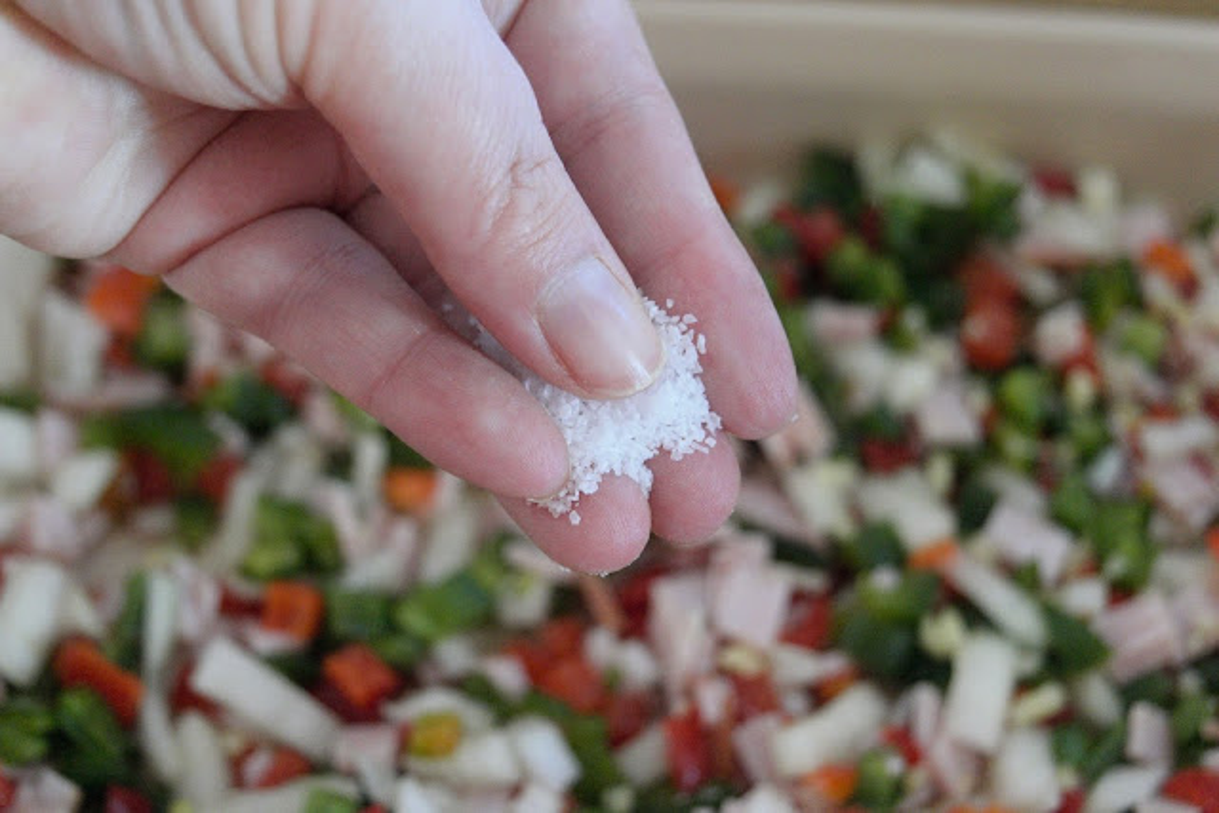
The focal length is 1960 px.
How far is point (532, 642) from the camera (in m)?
0.316
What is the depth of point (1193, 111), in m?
0.349
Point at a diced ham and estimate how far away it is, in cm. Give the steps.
Location: (680, 629)
Edge pixels: (679, 575), (680, 694)
Span in pixels = √((680 - 679)² + (694 - 575)²) = 119 px
Physical span ≈ 1.9 cm
Distance from the camera = focal length × physical span / span in pixels = 1960 × 1.9 / 119 = 31.3 cm
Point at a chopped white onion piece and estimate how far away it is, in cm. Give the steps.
Location: (263, 699)
Edge pixels: (200, 655), (332, 743)
Span in pixels = √((332 - 200)² + (743 - 655)²) = 159 px
Physical span ≈ 2.4 cm
Distance from the camera = focal length × physical span / span in pixels = 1960 × 2.4 / 159 = 29.6 cm
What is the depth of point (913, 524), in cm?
31.9
